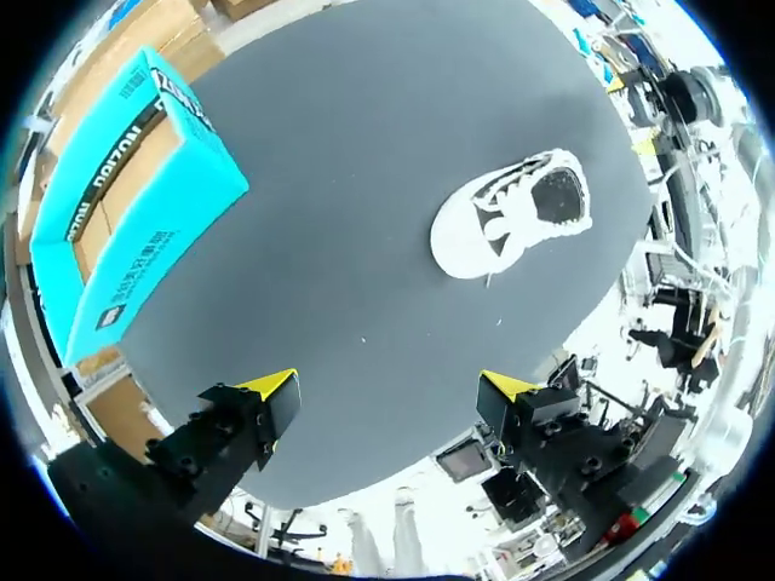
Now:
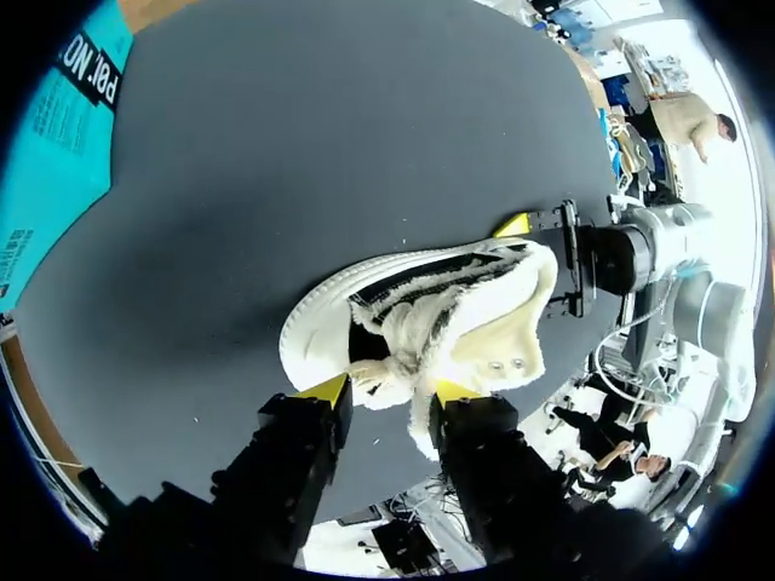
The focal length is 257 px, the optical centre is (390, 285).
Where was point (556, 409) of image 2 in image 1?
[631, 332]
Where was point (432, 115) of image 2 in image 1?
[465, 90]
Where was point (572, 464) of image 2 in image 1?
[655, 393]
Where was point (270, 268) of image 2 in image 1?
[407, 203]
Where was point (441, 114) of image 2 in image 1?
[470, 88]
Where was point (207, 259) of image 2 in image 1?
[361, 208]
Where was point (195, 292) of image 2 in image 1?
[356, 232]
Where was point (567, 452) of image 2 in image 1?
[649, 380]
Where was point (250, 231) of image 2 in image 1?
[387, 184]
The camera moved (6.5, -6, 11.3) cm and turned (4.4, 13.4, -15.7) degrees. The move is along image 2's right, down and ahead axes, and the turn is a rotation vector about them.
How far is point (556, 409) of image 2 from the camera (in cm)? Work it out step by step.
In image 1: (631, 332)
Lens distortion: too large to triangulate
Estimated depth ≈ 170.0 cm
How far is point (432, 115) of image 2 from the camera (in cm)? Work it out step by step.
In image 1: (465, 90)
Lens distortion: too large to triangulate
Estimated depth ≈ 20.2 cm
